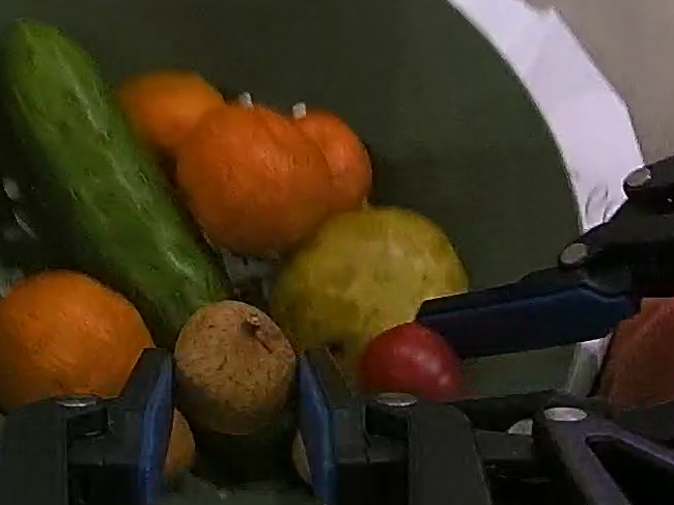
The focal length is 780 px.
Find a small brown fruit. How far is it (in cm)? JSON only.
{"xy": [235, 369], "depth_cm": 15.1}
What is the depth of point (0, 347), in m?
0.19
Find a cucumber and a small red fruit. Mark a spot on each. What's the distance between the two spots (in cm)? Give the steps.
Cucumber: pixel (95, 167), depth ≈ 21.4 cm
Small red fruit: pixel (412, 361), depth ≈ 17.4 cm
Gap in the image plane ≈ 9.3 cm
Depth gap = 21.4 − 17.4 = 4.0 cm
Total distance = √(gap in the image plane² + depth gap²) = √(9.3² + 4.0²) = 10.1 cm
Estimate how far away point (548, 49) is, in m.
0.36
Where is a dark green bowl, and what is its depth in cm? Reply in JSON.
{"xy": [448, 32], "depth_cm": 24.9}
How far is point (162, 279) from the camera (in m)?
0.21
